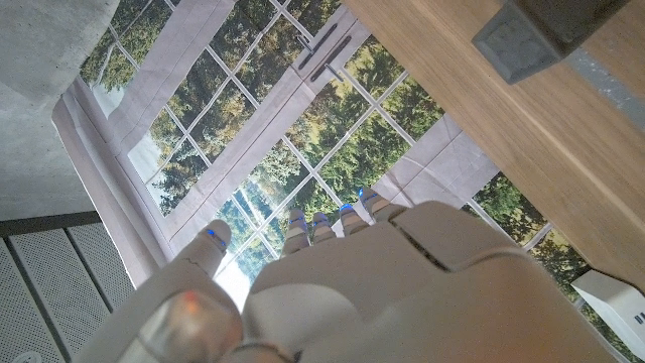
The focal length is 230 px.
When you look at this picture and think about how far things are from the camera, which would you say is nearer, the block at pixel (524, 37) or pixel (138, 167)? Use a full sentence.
In this photo, of the block at pixel (524, 37) and pixel (138, 167), the one closer to the camera is the block at pixel (524, 37).
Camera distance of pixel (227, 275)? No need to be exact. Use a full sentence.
From the viewpoint of this photo, pixel (227, 275) is 23 in away.
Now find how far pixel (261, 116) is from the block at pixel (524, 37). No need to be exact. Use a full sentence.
The Euclidean distance from the block at pixel (524, 37) to pixel (261, 116) measures 20 in.
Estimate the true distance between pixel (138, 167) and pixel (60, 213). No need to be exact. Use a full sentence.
The straight-line distance between pixel (138, 167) and pixel (60, 213) is 41 in.
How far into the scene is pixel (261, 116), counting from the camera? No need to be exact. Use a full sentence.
Pixel (261, 116) lies at roughly 23 in from the camera.
